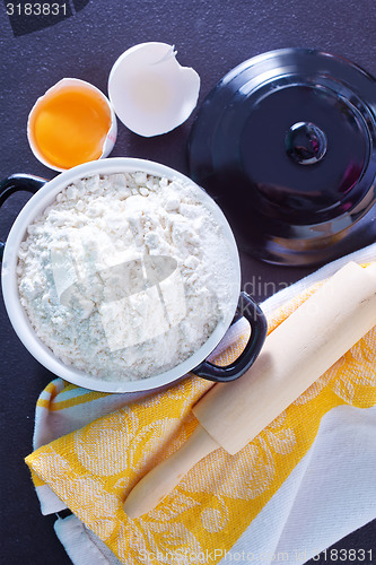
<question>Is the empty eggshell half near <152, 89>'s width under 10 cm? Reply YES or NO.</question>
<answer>YES</answer>
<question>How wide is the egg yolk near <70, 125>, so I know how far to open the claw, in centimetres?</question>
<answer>4.3</answer>
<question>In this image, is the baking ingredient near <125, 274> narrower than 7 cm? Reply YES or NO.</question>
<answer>NO</answer>
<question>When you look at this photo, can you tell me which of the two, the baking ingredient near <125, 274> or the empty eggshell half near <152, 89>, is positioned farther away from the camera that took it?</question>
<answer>empty eggshell half</answer>
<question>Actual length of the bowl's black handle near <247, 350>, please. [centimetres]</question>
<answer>4.0</answer>
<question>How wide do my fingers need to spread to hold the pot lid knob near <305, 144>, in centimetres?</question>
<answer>2.1</answer>
